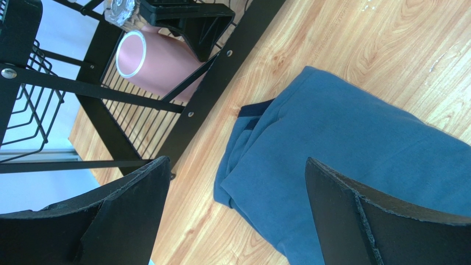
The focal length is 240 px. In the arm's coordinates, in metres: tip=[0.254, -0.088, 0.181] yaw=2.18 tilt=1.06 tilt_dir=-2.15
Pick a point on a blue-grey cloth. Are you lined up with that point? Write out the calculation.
Blue-grey cloth: pixel (324, 122)
Where the gripper would land if lowered straight down: (314, 158)
Gap right in the image ≈ 0.022 m
Gap up in the image ≈ 0.040 m
Image right, in the arm's axes = (cos(yaw), sin(yaw)) = (cos(2.18), sin(2.18)) = (-0.572, 0.820)
Image up, in the arm's axes = (-sin(yaw), cos(yaw)) = (-0.820, -0.572)
Move = gap right × image right + gap up × image up = 0.022 × (-0.572, 0.820) + 0.040 × (-0.820, -0.572) = (-0.045, -0.005) m
New position = tip + move = (0.254, -0.088) + (-0.045, -0.005) = (0.209, -0.093) m
Length of the move = √((-0.045)² + (-0.005)²) = 0.045 m
Lined up (within 0.02 m)? 0.045 ≥ 0.02, so no
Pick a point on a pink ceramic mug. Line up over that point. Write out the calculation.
Pink ceramic mug: pixel (157, 62)
Where the gripper would land if lowered straight down: (314, 158)
Gap right in the image ≈ -0.149 m
Gap up in the image ≈ 0.113 m
Image right, in the arm's axes = (cos(yaw), sin(yaw)) = (cos(2.18), sin(2.18)) = (-0.572, 0.820)
Image up, in the arm's axes = (-sin(yaw), cos(yaw)) = (-0.820, -0.572)
Move = gap right × image right + gap up × image up = -0.149 × (-0.572, 0.820) + 0.113 × (-0.820, -0.572) = (-0.007, -0.187) m
New position = tip + move = (0.254, -0.088) + (-0.007, -0.187) = (0.247, -0.275) m
Length of the move = √((-0.007)² + (-0.187)²) = 0.187 m
Lined up to begin with (within 0.02 m)? 0.187 ≥ 0.02, so no
